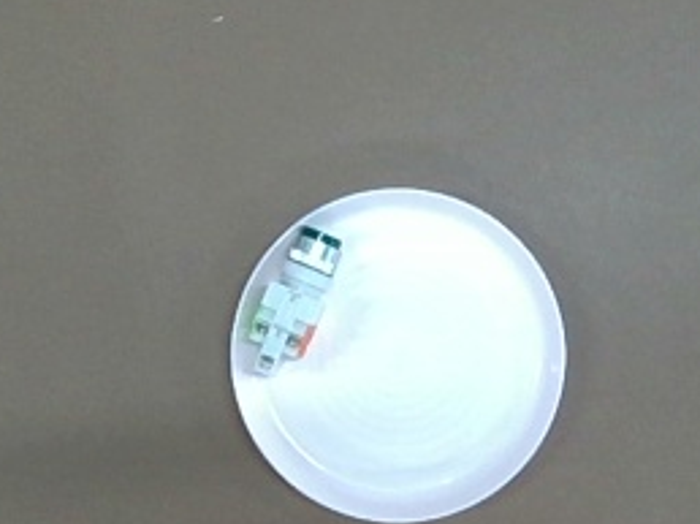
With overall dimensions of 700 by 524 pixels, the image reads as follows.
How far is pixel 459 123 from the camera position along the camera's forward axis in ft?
1.964

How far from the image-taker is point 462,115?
59.9 cm

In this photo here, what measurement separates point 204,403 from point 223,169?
13.2 centimetres

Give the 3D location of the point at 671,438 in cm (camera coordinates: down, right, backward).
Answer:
(10.1, 18.4, -58.6)

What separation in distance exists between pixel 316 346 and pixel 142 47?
192mm

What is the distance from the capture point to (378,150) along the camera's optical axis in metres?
0.600

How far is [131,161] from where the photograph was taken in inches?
23.88

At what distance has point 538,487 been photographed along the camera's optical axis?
1.931ft

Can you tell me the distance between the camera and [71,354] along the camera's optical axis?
0.605 meters

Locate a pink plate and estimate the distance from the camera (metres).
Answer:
[435,405], 0.590 metres

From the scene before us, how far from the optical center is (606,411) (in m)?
0.589

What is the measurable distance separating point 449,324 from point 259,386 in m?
0.112

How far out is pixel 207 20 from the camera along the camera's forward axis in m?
0.607

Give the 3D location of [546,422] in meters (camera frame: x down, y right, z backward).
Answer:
(0.089, 0.110, -0.575)

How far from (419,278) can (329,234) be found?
0.059 m
